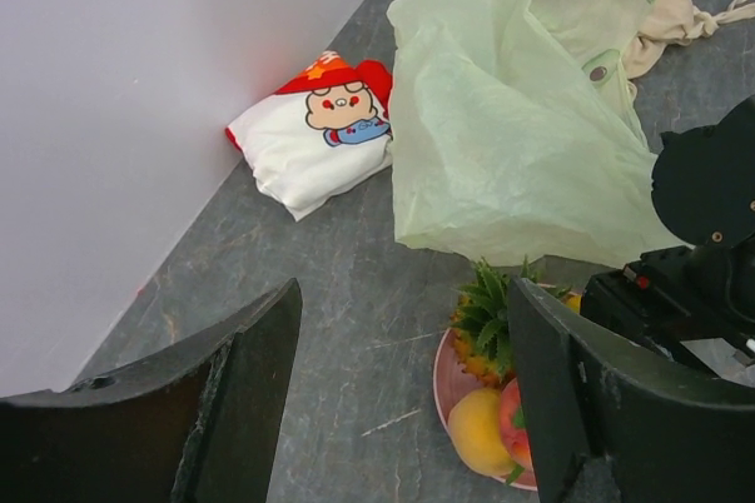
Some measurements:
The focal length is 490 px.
Query: Robot self-check: advance 10 cm in gripper direction; still short of the plastic bag located at <521, 158>? Reply YES or NO.
Result: YES
Query: Moving forward 6 cm along where it's aimed, does the hand stay short of the pink plate located at <452, 383>? Reply YES or NO.
Result: YES
Query: whats the distance gripper tips -> the green leaf located at <493, 327>
Result: ~24.6 cm
Query: What side-to-side motion aligns the claw with the pink plate located at <452, 383>?
Result: 4.9 cm to the right
Query: Sideways, where's the plastic bag located at <521, 158> compared to the fingertips?
Result: 10.5 cm to the right
